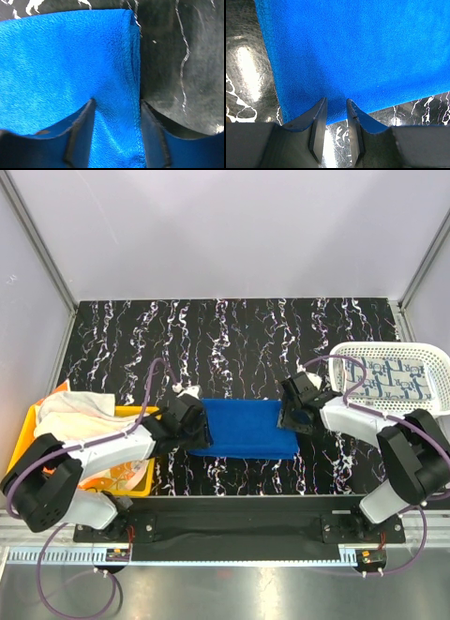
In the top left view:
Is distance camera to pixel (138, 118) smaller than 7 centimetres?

No

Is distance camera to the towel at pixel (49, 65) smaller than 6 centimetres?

No

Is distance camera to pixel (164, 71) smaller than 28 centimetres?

Yes

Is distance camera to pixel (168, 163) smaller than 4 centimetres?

No

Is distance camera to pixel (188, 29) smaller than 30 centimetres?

Yes

